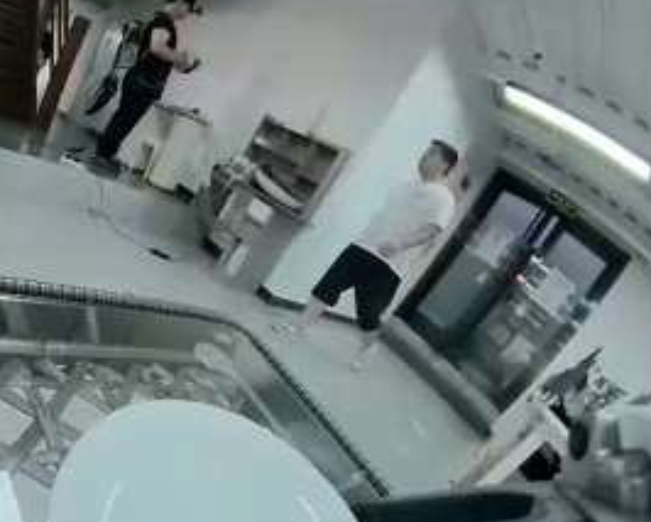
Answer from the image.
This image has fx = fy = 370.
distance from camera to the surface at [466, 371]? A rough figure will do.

~4.6m

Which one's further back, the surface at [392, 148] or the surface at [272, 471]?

the surface at [392, 148]

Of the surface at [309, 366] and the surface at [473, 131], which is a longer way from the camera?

the surface at [473, 131]

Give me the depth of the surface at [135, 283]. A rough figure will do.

~1.9m

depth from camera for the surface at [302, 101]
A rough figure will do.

~3.3m

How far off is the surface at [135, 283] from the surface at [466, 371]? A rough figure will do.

~4.1m

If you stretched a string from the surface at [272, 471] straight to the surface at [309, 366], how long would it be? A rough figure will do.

~2.3m

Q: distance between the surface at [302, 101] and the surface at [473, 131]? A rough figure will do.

~1.8m

